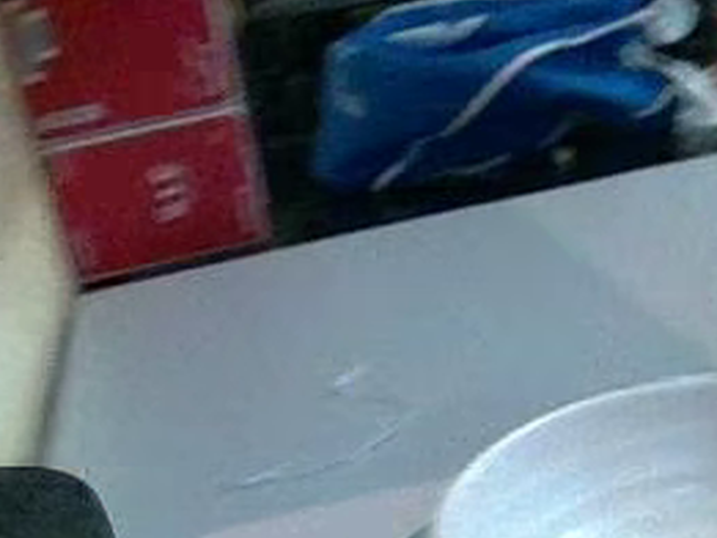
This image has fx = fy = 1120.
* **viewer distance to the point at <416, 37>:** 93.6 cm.
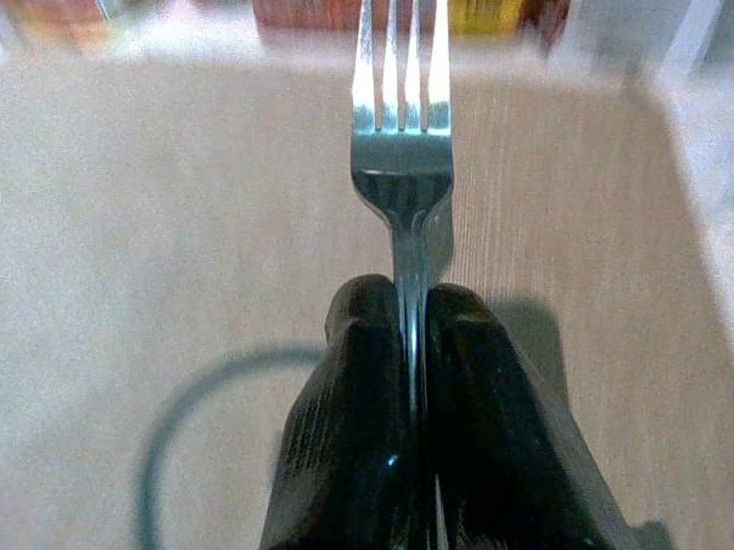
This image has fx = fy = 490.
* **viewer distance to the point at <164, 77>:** 28.6 cm.
